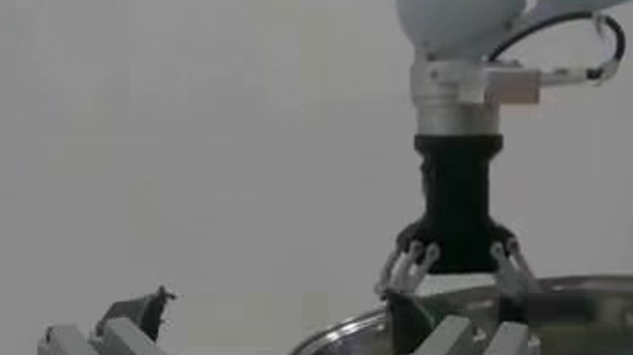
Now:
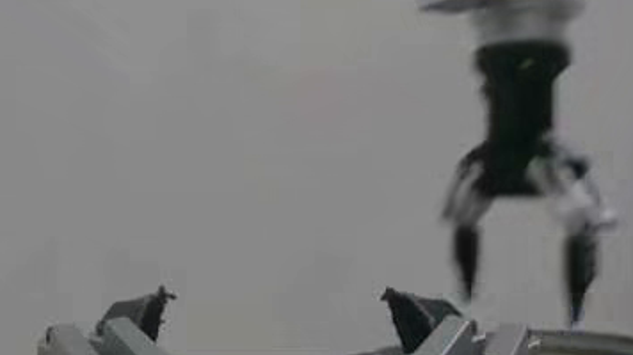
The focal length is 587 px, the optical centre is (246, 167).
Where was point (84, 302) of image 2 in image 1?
[125, 261]
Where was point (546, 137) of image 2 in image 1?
moved
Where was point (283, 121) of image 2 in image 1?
[315, 79]
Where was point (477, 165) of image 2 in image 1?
moved
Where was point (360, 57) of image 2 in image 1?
[390, 12]
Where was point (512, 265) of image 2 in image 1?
[547, 217]
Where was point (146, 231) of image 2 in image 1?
[183, 191]
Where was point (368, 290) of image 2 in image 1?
hidden
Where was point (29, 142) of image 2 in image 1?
[65, 107]
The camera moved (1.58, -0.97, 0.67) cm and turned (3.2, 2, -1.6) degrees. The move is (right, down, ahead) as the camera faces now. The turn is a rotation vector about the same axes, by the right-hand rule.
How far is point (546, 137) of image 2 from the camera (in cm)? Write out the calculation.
Match in image 1: it moved, so can't triangulate
Estimated depth ≈ 39.8 cm
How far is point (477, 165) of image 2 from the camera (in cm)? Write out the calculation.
Match in image 1: it moved, so can't triangulate
Estimated depth ≈ 44.0 cm
